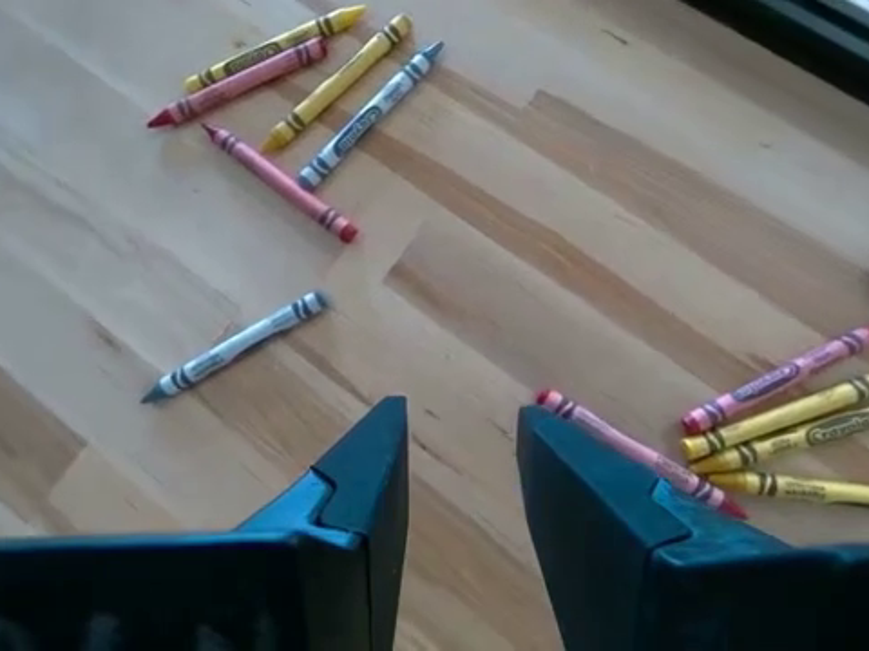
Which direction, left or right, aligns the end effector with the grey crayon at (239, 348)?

left

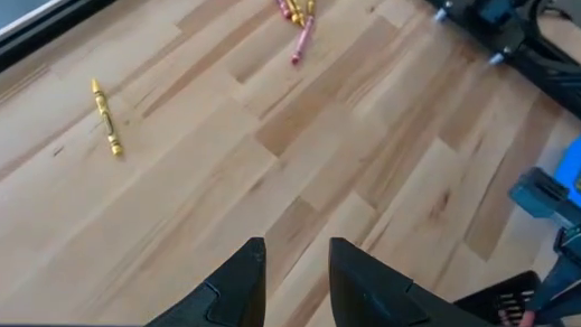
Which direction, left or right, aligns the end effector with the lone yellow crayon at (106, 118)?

left

